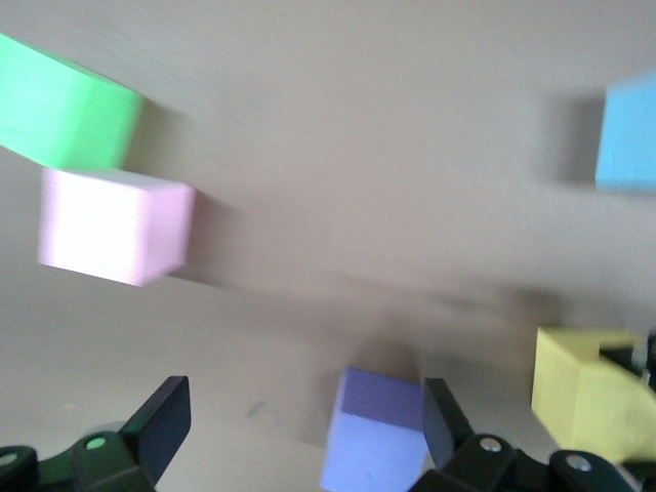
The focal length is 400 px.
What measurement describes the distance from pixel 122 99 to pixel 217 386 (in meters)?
0.223

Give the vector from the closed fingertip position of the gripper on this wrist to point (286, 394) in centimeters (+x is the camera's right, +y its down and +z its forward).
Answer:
(-2.5, 5.1, 14.7)

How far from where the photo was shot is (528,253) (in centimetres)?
27.4

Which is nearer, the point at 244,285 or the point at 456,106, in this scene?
the point at 456,106

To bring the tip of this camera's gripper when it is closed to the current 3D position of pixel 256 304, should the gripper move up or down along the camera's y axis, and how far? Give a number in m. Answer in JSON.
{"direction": "up", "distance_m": 0.021}

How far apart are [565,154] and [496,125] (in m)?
0.049

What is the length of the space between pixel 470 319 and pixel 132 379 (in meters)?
0.272

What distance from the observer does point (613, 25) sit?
243mm

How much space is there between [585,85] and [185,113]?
0.267 m

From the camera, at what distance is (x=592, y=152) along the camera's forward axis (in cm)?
25.8

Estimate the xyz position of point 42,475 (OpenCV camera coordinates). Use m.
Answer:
(-0.072, 0.056, 0.099)

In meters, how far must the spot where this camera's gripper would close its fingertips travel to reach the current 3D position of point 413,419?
0.121

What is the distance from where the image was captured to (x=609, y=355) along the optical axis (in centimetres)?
23.4

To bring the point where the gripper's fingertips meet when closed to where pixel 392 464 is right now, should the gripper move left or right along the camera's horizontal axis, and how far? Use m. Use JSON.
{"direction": "right", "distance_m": 0.049}

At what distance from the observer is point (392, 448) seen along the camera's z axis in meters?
0.247

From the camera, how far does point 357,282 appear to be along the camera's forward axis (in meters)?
0.289

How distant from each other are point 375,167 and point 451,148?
2.05 inches

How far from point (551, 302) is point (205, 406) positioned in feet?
0.907

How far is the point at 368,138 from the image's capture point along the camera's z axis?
270mm

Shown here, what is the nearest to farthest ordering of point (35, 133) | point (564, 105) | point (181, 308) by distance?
1. point (35, 133)
2. point (564, 105)
3. point (181, 308)

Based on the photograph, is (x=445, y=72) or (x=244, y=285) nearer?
(x=445, y=72)

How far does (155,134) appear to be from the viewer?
0.283 metres

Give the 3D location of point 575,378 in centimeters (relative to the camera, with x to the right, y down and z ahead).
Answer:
(14.1, 7.4, 22.7)

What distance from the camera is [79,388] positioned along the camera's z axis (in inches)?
12.97

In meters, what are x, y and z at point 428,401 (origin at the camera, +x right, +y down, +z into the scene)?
(0.035, 0.054, 0.141)

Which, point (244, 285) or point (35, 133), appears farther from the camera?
point (244, 285)

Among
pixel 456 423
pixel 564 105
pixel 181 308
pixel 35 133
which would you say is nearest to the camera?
pixel 456 423
